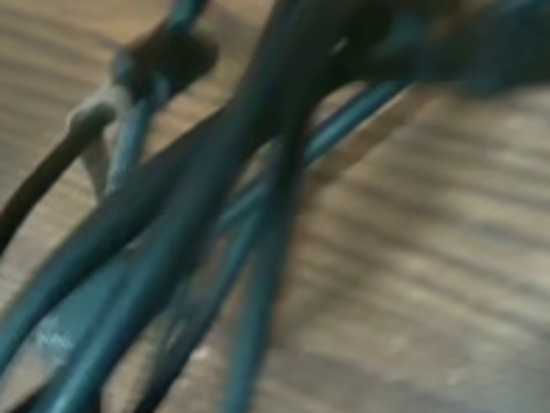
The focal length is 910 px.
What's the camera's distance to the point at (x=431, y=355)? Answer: 170 mm
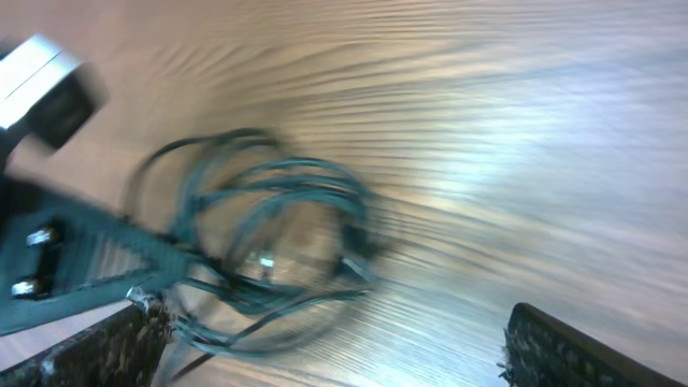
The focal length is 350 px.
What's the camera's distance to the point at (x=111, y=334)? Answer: 72 mm
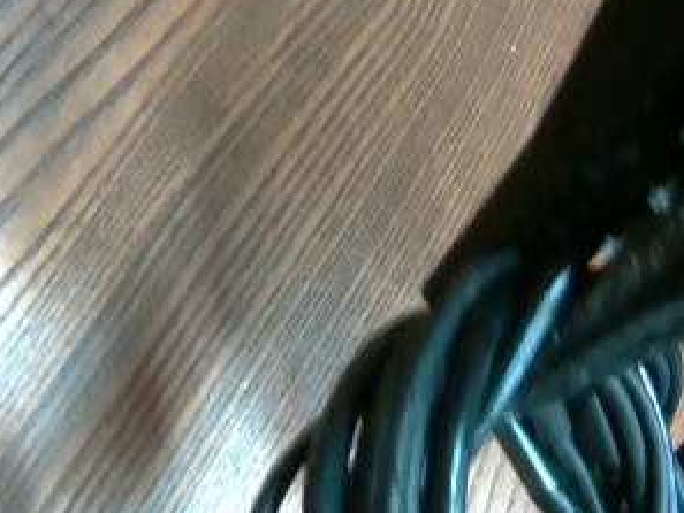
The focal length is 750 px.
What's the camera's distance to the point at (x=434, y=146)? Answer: 251 mm
